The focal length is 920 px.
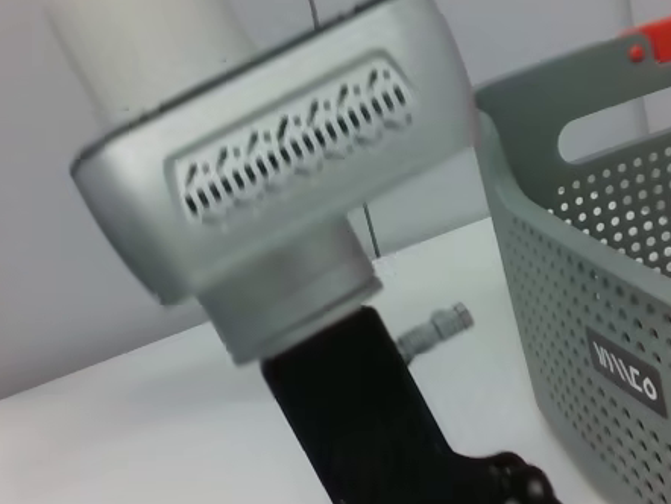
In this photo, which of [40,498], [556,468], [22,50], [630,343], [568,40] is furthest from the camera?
[568,40]

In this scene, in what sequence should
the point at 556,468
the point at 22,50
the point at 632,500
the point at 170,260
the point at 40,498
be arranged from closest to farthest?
the point at 170,260 → the point at 632,500 → the point at 556,468 → the point at 40,498 → the point at 22,50

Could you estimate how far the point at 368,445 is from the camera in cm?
33.2

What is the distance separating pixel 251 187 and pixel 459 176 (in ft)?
1.920

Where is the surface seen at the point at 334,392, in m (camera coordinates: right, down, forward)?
(0.000, 0.050, 0.331)

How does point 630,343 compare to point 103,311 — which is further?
point 103,311

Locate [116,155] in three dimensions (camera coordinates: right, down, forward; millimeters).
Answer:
(-65, -29, 274)

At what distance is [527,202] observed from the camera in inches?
16.53

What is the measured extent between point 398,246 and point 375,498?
0.532 metres

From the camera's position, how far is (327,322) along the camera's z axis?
1.066ft

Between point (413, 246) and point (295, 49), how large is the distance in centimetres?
55.9

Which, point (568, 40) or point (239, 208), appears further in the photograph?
point (568, 40)

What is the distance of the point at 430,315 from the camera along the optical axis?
0.697 metres

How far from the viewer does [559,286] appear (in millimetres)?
414

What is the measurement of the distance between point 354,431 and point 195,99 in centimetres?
13.3

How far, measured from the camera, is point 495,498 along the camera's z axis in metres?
0.334

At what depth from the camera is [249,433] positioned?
0.605m

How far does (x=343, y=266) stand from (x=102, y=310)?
0.512 metres

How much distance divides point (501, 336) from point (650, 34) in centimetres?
22.3

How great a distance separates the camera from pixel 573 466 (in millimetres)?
492

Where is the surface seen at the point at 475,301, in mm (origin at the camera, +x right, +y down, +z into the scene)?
(106, 37, 696)

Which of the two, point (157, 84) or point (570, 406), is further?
point (570, 406)

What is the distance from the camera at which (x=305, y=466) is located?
0.553 m
